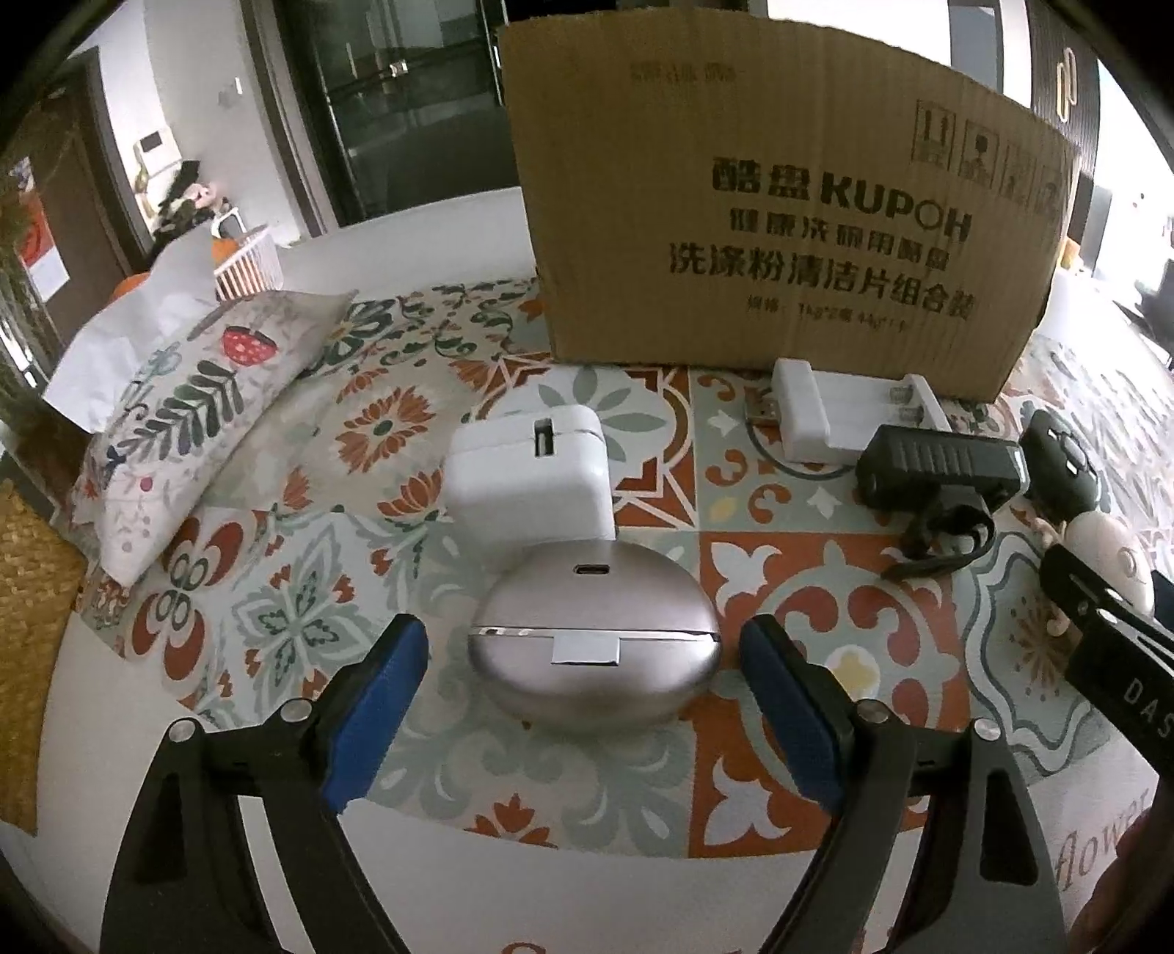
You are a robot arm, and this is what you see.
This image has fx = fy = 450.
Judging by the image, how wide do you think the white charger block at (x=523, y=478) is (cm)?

4.2

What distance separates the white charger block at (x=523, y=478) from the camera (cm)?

10.9

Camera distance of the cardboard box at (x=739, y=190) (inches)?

4.6

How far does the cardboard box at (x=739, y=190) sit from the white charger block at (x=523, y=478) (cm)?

11.8

